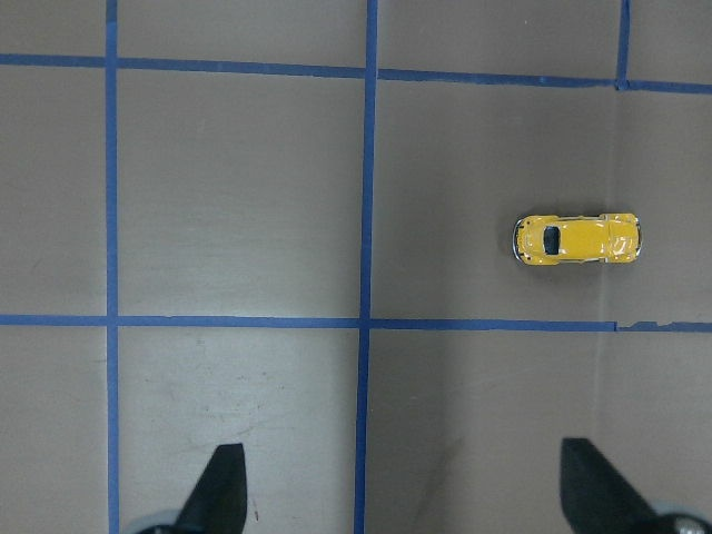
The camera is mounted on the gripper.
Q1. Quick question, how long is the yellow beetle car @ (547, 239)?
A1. 11.9 centimeters

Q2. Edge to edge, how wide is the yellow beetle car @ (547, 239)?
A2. 4.1 centimeters

